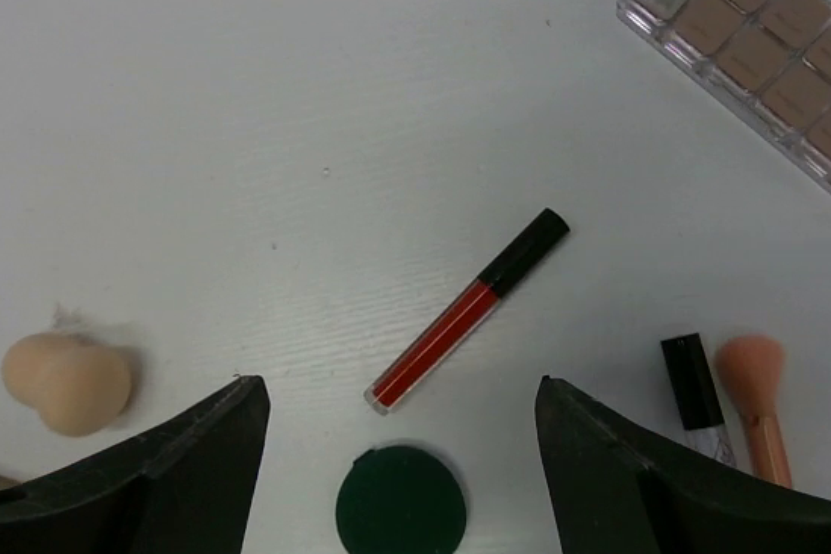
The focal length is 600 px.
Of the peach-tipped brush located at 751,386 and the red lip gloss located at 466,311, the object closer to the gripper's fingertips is the red lip gloss.
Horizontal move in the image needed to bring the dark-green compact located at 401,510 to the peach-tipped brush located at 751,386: right.
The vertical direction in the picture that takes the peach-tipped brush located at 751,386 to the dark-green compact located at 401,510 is down.
